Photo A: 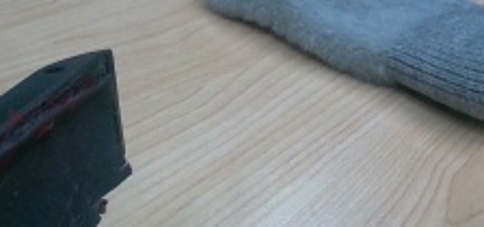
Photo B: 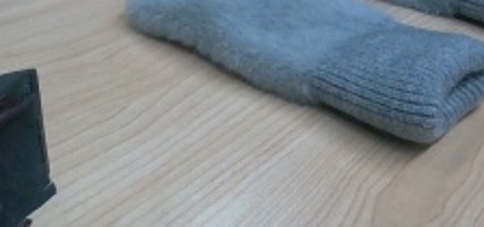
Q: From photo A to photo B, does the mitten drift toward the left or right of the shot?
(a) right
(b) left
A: b
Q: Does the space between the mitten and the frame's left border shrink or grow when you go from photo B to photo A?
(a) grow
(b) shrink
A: a
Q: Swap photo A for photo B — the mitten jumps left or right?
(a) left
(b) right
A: a
